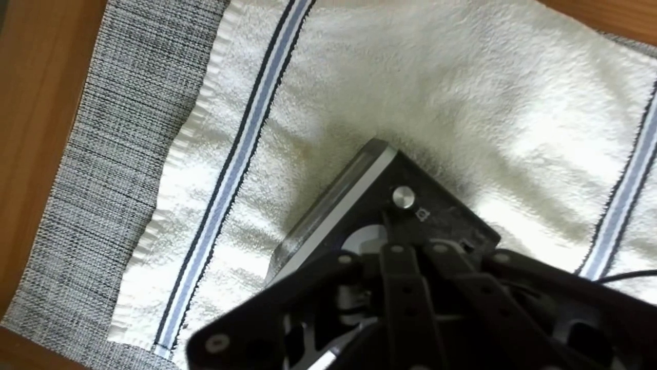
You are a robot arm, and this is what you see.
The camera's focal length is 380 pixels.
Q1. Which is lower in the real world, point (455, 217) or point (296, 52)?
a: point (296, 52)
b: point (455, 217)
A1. a

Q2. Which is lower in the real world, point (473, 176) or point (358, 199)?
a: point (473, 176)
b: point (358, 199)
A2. a

